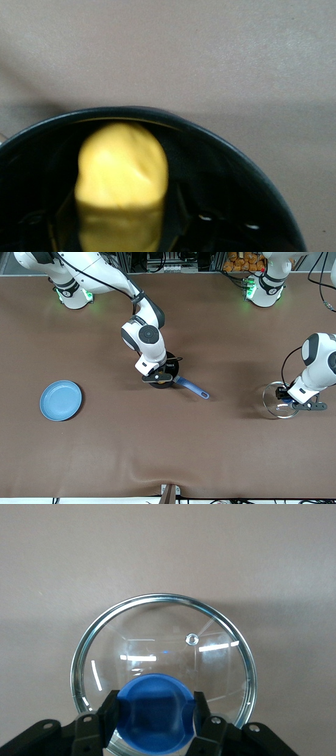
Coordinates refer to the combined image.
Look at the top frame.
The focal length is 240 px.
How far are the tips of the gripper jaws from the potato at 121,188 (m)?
0.037
